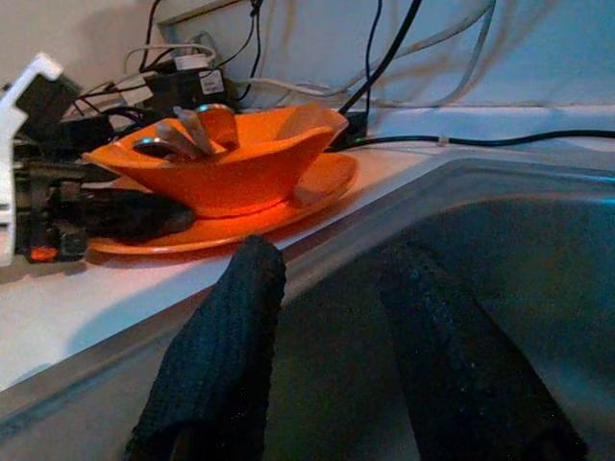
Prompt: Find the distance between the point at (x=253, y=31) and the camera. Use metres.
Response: Roughly 0.56m.

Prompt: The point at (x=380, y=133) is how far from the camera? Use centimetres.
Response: Roughly 46cm.

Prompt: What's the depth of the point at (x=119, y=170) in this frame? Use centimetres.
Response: Roughly 24cm.

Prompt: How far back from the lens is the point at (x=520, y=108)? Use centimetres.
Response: Roughly 35cm.

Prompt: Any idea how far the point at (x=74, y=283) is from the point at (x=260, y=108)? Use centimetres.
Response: Roughly 45cm.

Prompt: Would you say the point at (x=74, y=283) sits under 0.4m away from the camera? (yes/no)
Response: Yes.

